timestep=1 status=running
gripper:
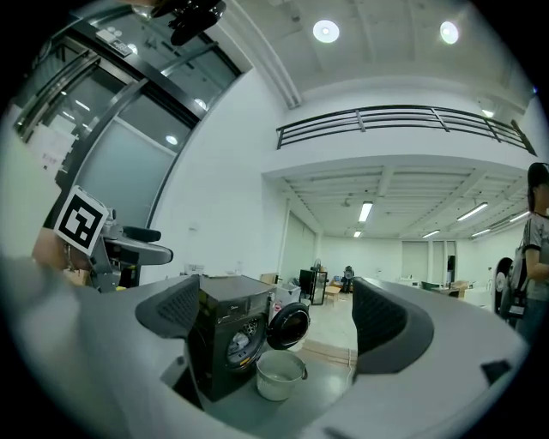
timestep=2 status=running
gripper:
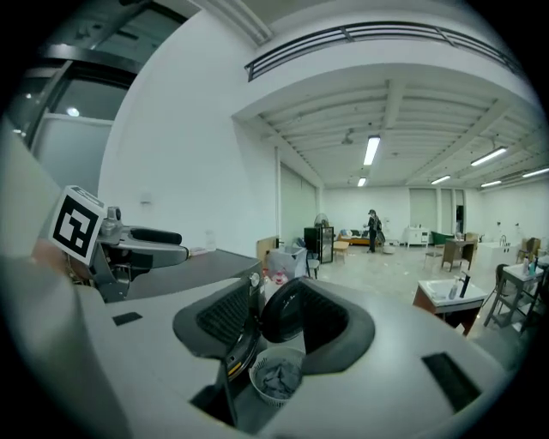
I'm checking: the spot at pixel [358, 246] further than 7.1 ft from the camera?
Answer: yep
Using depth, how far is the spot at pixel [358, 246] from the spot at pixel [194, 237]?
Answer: 20.1 ft
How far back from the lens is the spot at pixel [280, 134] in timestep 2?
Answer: 7.3 ft
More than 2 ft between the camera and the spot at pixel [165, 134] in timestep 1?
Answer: yep
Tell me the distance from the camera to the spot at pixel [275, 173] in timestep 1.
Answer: 6.8 ft
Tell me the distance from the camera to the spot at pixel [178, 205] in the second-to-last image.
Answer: 3.3 ft
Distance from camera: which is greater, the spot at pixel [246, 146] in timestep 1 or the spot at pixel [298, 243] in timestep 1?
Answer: the spot at pixel [298, 243] in timestep 1
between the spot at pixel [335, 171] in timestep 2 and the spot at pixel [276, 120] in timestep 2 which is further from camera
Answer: the spot at pixel [335, 171] in timestep 2
